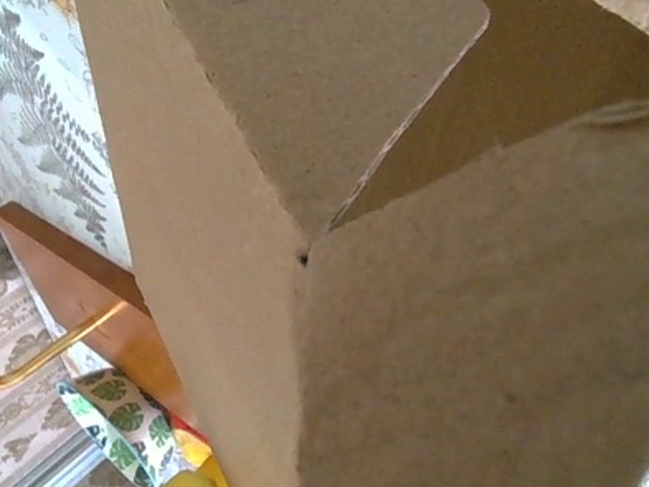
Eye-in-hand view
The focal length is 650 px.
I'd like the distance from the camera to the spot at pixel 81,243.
About 440 mm
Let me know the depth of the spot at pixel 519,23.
About 140 mm
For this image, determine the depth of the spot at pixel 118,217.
About 367 mm
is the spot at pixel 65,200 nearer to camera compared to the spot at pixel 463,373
No
